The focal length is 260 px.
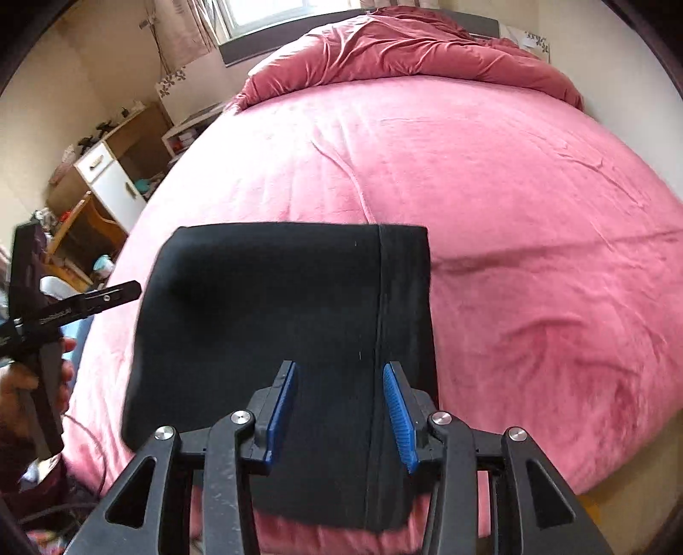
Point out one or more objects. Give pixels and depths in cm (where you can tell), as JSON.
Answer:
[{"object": "pink bed", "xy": [534, 214], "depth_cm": 25.8}, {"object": "white cabinet", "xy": [111, 179]}, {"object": "black pants", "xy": [278, 308], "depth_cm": 20.1}]

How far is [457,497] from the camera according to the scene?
44 mm

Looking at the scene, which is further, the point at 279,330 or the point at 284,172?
the point at 284,172

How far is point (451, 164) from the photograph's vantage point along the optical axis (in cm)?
33.1

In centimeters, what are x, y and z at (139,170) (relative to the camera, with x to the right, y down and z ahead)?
(-167.0, -107.0, 153.5)

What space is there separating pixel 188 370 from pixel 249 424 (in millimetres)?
157

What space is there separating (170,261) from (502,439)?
0.303 metres

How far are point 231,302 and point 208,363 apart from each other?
5.5 centimetres

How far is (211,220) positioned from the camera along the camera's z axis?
36.8 centimetres

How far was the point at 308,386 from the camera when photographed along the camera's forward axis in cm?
17.0

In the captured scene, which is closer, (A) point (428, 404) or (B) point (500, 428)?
(A) point (428, 404)

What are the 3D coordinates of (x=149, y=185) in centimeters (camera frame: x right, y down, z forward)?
(-138.6, -82.9, 141.6)

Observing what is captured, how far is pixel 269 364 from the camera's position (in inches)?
7.24

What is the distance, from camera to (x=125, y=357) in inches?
10.70

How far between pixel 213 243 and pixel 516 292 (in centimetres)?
29.9

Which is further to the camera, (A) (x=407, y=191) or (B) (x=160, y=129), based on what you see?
(B) (x=160, y=129)

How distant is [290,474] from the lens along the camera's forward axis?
0.140 meters

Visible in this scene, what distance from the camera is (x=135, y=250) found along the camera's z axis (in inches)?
16.20
